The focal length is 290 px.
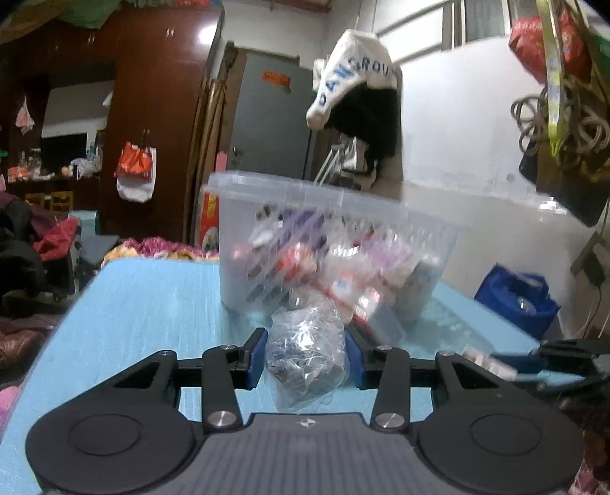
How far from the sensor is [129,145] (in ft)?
5.930

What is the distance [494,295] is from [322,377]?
0.733 m

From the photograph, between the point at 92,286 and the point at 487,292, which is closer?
the point at 92,286

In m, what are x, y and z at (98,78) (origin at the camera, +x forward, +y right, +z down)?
(1.724, -2.016, -1.868)

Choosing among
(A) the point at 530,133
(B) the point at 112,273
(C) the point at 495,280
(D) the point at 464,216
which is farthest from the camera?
(D) the point at 464,216

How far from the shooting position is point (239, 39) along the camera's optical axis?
2.164 m

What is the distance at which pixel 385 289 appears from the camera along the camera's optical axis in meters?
0.291

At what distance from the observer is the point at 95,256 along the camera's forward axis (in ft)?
3.149

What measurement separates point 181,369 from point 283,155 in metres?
2.746

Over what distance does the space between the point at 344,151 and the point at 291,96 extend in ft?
3.764

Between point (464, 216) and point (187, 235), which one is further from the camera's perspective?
point (187, 235)

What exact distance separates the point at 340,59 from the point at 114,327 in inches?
53.31

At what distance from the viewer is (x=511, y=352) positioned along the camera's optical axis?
0.282m

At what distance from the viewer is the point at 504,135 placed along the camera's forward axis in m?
0.713

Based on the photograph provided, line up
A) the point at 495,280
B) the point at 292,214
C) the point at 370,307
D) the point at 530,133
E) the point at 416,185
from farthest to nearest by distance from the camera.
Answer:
the point at 416,185
the point at 495,280
the point at 530,133
the point at 292,214
the point at 370,307

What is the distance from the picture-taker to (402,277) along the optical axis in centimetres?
29.0

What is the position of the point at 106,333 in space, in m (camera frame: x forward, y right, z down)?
(0.193, -0.167, 0.054)

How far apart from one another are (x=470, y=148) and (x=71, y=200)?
2.797 meters

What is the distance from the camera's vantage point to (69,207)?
1791 millimetres

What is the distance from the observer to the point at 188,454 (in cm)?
4.9

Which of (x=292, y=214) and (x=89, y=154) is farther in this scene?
(x=89, y=154)

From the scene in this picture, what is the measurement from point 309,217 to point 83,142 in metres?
2.847

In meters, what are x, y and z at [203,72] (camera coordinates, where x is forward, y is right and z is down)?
(1.797, -0.831, -1.610)
